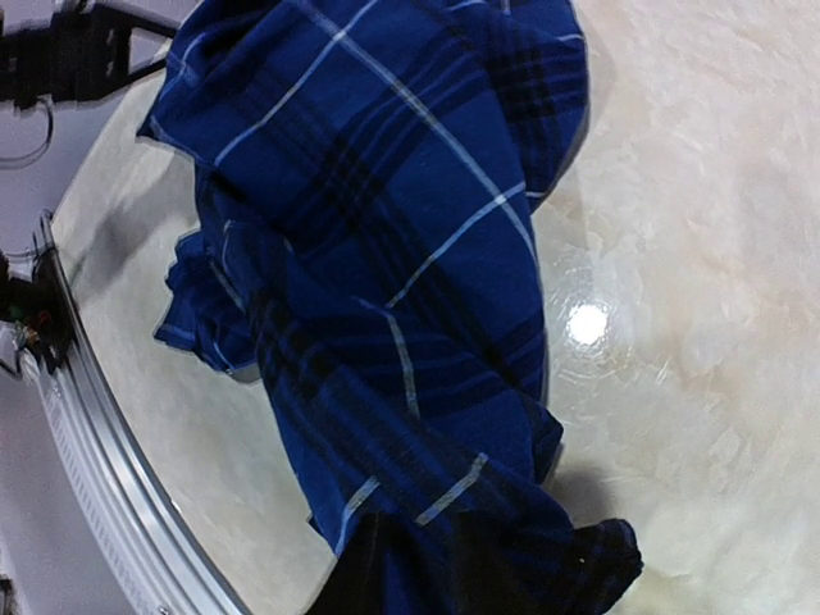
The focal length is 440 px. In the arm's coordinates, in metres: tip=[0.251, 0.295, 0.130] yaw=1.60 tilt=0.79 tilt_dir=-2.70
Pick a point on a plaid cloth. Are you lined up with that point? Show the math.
Plaid cloth: pixel (377, 146)
Spot straight below the gripper: (417, 531)
Gap right in the image ≈ -0.037 m
Gap up in the image ≈ 0.149 m
Image right, in the arm's axes = (cos(yaw), sin(yaw)) = (cos(1.60), sin(1.60)) = (-0.029, 1.000)
Image up, in the arm's axes = (-sin(yaw), cos(yaw)) = (-1.000, -0.029)
Move = gap right × image right + gap up × image up = -0.037 × (-0.029, 1.000) + 0.149 × (-1.000, -0.029) = (-0.148, -0.041) m
Target = tip + move = (0.251, 0.295) + (-0.148, -0.041) = (0.103, 0.254) m
Distance to move = √((-0.148)² + (-0.041)²) = 0.154 m
Lined up (within 0.02 m)? 0.154 ≥ 0.02, so no
